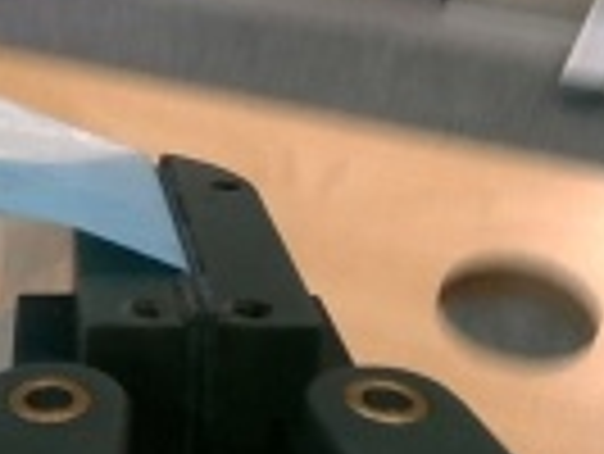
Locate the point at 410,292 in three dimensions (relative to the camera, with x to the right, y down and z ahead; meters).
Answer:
(0.035, 0.022, 0.354)

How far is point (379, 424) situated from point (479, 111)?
150.3 centimetres

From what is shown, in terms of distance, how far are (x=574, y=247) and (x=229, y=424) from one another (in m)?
0.310

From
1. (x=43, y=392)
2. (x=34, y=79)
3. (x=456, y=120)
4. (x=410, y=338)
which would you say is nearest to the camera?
(x=43, y=392)

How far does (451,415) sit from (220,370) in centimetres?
1.8

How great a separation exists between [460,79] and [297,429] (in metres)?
1.565

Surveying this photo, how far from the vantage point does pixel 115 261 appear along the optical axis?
0.298 ft

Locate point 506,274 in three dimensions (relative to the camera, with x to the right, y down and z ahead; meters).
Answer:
(0.067, 0.016, 0.363)

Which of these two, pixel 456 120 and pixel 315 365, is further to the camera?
pixel 456 120

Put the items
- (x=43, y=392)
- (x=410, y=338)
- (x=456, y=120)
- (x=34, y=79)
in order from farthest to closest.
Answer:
(x=456, y=120) → (x=34, y=79) → (x=410, y=338) → (x=43, y=392)

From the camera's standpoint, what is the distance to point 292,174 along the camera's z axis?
401mm

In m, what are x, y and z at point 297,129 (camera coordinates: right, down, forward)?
(-0.003, -0.041, 0.425)

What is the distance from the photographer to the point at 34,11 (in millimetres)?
1776

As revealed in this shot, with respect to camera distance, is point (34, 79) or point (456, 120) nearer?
point (34, 79)

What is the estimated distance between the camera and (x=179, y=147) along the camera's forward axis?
1.357 feet

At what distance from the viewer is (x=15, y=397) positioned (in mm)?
70

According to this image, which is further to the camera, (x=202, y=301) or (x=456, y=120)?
(x=456, y=120)

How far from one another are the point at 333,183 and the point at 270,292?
314 mm

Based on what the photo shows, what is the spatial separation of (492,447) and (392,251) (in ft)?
0.982

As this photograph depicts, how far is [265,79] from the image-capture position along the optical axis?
5.261ft

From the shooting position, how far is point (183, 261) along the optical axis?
0.092m

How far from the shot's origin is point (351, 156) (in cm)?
41.3

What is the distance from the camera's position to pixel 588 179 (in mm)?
405
